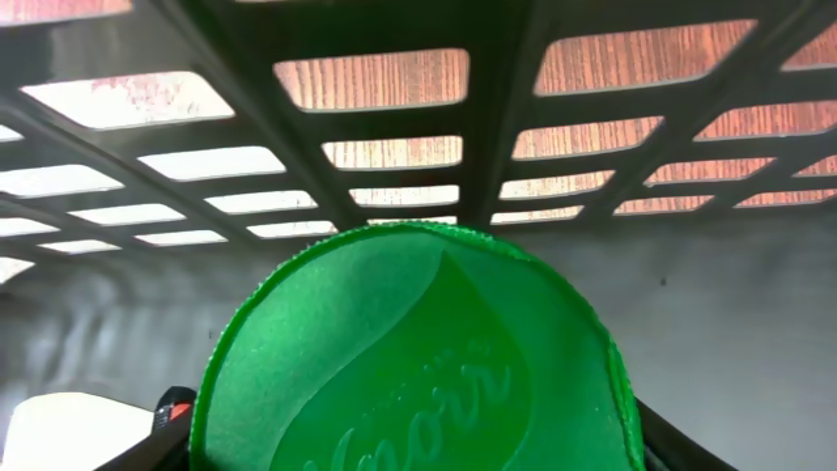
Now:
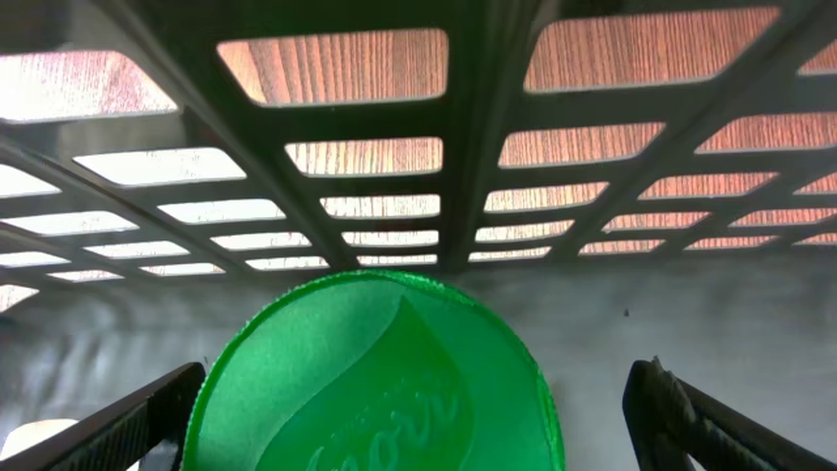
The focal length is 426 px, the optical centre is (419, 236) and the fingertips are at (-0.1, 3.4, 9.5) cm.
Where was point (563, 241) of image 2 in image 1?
[597, 198]
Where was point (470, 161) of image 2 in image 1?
[500, 89]
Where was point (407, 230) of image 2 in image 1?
[423, 185]
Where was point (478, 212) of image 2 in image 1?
[505, 160]
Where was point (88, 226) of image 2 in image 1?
[68, 186]
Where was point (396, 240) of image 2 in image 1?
[411, 198]
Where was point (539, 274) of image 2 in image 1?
[567, 239]
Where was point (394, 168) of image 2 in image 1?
[408, 97]
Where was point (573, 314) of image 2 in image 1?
[605, 283]
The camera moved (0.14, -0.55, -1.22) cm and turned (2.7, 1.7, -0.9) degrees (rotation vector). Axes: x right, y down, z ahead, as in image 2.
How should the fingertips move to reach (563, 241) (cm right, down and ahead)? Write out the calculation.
Match in image 1: (597, 198)
Lens distortion: small
With the camera's turn undone = (597, 198) rotated by (-2.7, -1.7, 0.9) degrees = (582, 221)
Disparity in y = 221 − 241 = -20 px
Pixels from centre = 221 − 236 = -15 px
Depth = (focal length × move down − pixels from centre × move ahead) / disparity = (426 × (-0.55) − (-15) × (-1.22)) / (-20) = (-234.3 − 18.3) / (-20) = -252.6 / (-20) = 12.6 cm
Right of the camera = (x − centre x) × depth / focal length = (563 − 419) × 12.6 / 426 = 4.3 cm
Down from the camera = (y − centre y) × depth / focal length = (241 − 236) × 12.6 / 426 = 0.1 cm
Offset = (right, down, depth) − fingertips = (4.3, 0.1, 12.6) − (-0.1, 3.4, 9.5) = (4.4, -3.3, 3.1) cm
Between the fingers? no
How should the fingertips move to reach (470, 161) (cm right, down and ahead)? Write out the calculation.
Match in image 1: (500, 89)
Lens distortion: small
With the camera's turn undone = (500, 89) rotated by (-2.7, -1.7, 0.9) degrees = (488, 113)
Disparity in y = 113 − 161 = -48 px
Pixels from centre = 113 − 236 = -123 px
Depth = (focal length × move down − pixels from centre × move ahead) / disparity = (426 × (-0.55) − (-123) × (-1.22)) / (-48) = (-234.3 − 150.06) / (-48) = -384.36 / (-48) = 8.0 cm
Right of the camera = (x − centre x) × depth / focal length = (470 − 419) × 8.0 / 426 = 1.0 cm
Down from the camera = (y − centre y) × depth / focal length = (161 − 236) × 8.0 / 426 = -1.4 cm
Offset = (right, down, depth) − fingertips = (1.0, -1.4, 8.0) − (-0.1, 3.4, 9.5) = (1.1, -4.8, -1.5) cm
Between the fingers? no
